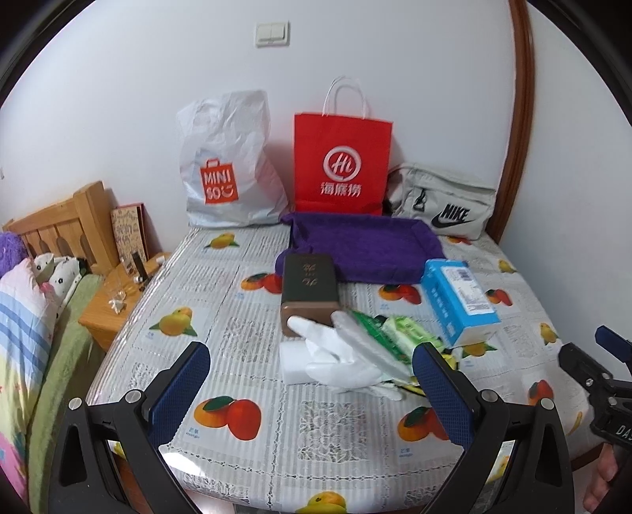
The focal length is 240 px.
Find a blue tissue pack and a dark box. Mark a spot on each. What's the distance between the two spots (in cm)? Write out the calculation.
Blue tissue pack: pixel (458, 300), depth ≈ 33.1 cm
Dark box: pixel (309, 290), depth ≈ 33.1 cm
Offset in the image plane ≈ 23.4 cm
Depth offset = 33.1 − 33.1 = 0.0 cm
Distance = √(offset in the image plane² + depth offset²) = √(23.4² + 0.0²) = 23.4 cm
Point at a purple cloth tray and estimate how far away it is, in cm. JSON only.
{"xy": [365, 246], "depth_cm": 52.9}
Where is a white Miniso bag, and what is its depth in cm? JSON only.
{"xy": [227, 162], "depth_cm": 44.2}
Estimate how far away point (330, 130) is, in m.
0.476
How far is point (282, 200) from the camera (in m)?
0.583
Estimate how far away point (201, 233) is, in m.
0.559
